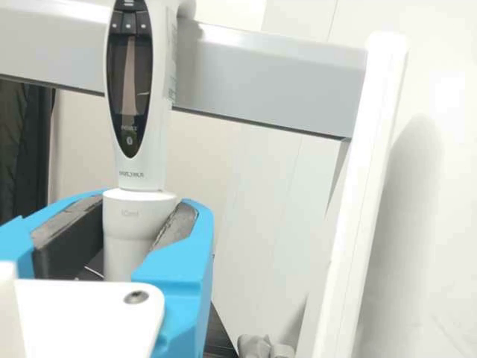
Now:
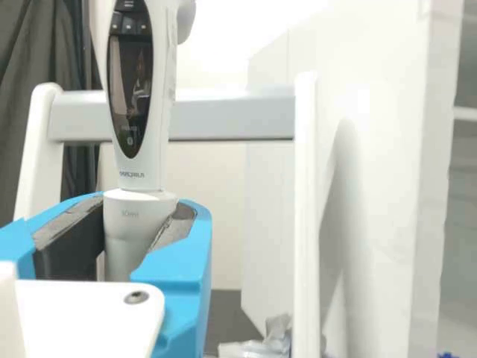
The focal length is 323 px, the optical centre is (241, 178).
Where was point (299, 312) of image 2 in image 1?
out of view
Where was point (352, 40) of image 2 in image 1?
out of view
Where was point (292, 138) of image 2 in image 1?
[346, 139]
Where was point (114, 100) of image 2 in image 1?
moved
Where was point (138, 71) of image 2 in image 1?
moved
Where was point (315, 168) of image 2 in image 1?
[377, 199]
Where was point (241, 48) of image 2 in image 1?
out of view
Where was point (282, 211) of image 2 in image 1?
[285, 211]
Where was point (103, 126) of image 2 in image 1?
[32, 56]
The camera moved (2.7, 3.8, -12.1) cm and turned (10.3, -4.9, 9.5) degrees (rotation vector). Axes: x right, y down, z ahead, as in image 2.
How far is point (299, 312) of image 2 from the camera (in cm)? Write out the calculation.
Same point in image 1: out of view, so can't triangulate
Estimated depth ≈ 27.3 cm
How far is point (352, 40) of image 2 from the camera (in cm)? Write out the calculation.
Same point in image 1: out of view, so can't triangulate
Estimated depth ≈ 31.6 cm
